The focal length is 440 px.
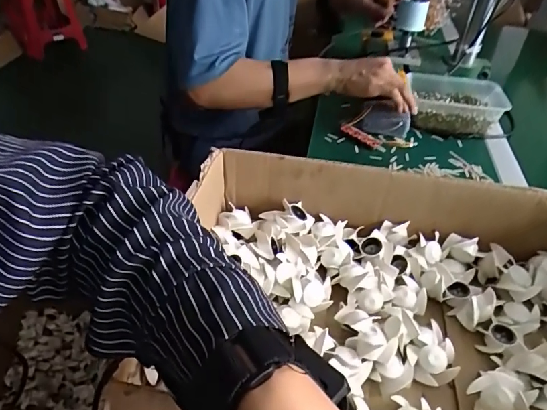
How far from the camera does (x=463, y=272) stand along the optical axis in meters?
0.481

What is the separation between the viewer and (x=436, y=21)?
1256 millimetres

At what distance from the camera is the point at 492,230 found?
483 mm

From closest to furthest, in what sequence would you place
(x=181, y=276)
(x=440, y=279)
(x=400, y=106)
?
(x=181, y=276) < (x=440, y=279) < (x=400, y=106)

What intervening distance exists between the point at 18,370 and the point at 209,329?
1.098 meters

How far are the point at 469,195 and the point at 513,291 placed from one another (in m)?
0.108

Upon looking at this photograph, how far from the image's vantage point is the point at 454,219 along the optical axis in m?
0.479

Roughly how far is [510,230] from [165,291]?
0.410 meters

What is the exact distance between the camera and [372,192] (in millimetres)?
479

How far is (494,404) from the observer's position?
0.355 metres

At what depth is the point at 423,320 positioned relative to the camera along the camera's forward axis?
0.446m

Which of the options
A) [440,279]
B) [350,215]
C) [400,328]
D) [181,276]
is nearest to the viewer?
[181,276]

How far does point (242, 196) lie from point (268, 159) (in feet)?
0.199

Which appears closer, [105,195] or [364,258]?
[105,195]

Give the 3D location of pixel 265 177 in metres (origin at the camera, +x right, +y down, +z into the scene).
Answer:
(-0.009, -0.031, 0.492)

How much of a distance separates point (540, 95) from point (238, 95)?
1.295 meters

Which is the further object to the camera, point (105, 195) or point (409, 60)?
point (409, 60)

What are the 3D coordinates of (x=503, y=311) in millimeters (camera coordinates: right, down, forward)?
(236, 109, 449)

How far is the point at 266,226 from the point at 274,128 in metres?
0.471

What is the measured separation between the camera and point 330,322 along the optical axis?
1.462 ft

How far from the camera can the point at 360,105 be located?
83.0 cm

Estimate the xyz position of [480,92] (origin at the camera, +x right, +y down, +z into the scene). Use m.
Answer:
(0.404, -0.221, 0.855)
